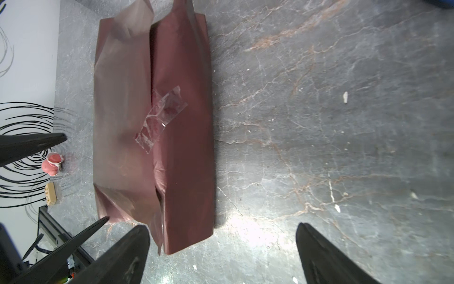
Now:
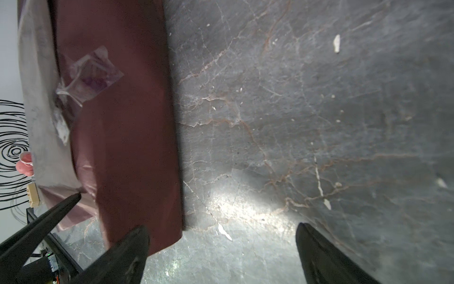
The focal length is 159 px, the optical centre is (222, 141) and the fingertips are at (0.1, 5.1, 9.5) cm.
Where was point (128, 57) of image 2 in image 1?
[192, 92]
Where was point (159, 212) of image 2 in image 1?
[201, 210]
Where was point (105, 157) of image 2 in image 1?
[173, 164]
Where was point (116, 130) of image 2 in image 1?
[182, 144]
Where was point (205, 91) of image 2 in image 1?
[242, 117]
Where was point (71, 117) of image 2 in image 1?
[155, 134]
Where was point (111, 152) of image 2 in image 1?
[178, 161]
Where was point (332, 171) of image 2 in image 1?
[341, 184]
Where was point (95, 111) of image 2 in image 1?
[169, 130]
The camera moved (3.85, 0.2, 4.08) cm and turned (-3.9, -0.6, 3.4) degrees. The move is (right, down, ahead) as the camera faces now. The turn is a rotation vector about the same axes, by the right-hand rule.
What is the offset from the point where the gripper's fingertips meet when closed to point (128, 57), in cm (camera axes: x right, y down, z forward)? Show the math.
Match in image 1: (192, 92)
Lens distortion: small
With the camera's turn undone = (192, 92) rotated by (3.9, 0.6, -3.4) degrees = (190, 82)
Parallax in x = 190 - 128 = 62 px
Pixels from centre = 190 - 222 = -32 px
Depth = (focal length × move right - pixels from centre × move ahead) / parallax = (159 × 3.85 - (-32) × 4.08) / 62 = (612.15 - (-130.56)) / 62 = 742.71 / 62 = 12.0 cm
Right of the camera ≈ -7.1 cm
Down from the camera ≈ -5.9 cm
Offset = (right, down, depth) - fingertips = (-7.1, -5.9, 12.0) - (0.1, 5.1, 9.5) = (-7.2, -11.0, 2.5) cm
Would closing now pinch that exact spot? no
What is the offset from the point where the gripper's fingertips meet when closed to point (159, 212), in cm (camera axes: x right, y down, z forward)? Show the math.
Match in image 1: (201, 210)
Lens distortion: small
With the camera's turn undone = (201, 210) rotated by (3.9, 0.6, -3.4) degrees = (207, 198)
Parallax in x = 207 - 159 = 48 px
Pixels from centre = 207 - 222 = -15 px
Depth = (focal length × move right - pixels from centre × move ahead) / parallax = (159 × 3.85 - (-15) × 4.08) / 48 = (612.15 - (-61.2)) / 48 = 673.35 / 48 = 14.0 cm
Right of the camera ≈ -5.6 cm
Down from the camera ≈ 5.8 cm
Offset = (right, down, depth) - fingertips = (-5.6, 5.8, 14.0) - (0.1, 5.1, 9.5) = (-5.7, 0.7, 4.5) cm
Would closing now pinch that exact spot? no
